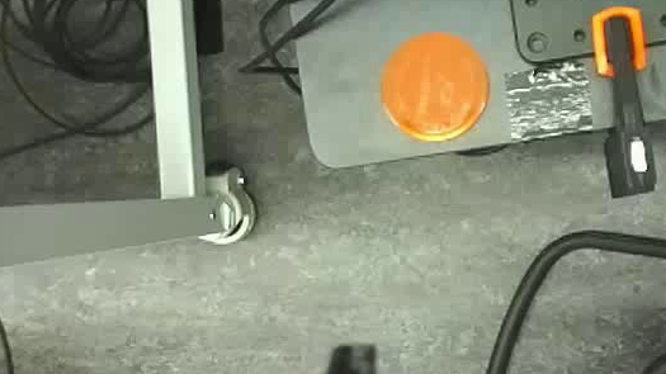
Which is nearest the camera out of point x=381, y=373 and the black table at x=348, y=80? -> black table at x=348, y=80
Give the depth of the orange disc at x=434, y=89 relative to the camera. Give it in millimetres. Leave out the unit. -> 612
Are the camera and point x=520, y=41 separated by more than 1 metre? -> nope
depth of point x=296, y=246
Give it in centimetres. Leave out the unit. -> 141.5
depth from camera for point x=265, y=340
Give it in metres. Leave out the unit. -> 1.428
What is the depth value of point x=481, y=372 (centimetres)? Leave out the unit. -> 134.2
